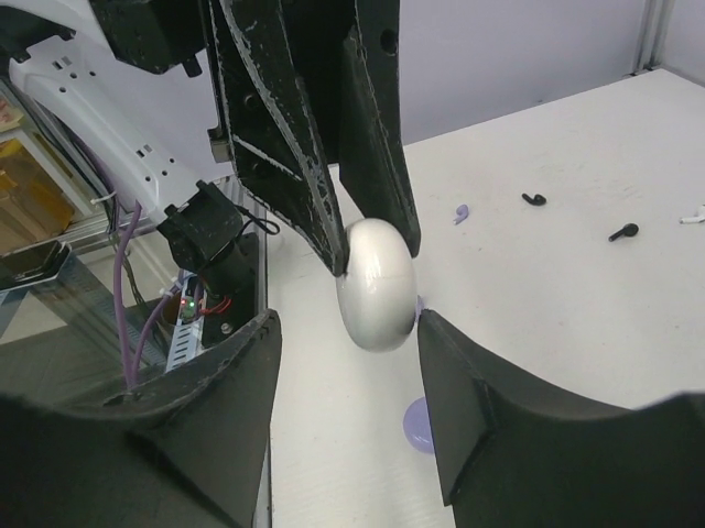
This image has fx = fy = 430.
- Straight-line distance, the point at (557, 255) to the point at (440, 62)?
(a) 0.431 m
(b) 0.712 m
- a
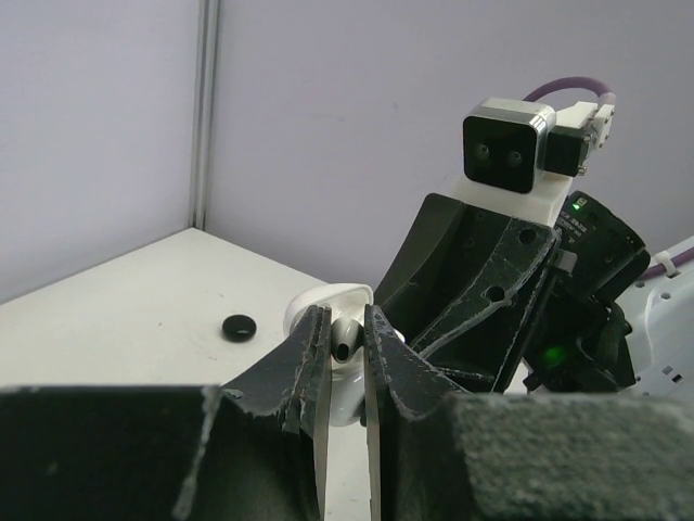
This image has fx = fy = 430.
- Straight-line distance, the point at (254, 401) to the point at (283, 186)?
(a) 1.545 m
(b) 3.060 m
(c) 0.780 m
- c
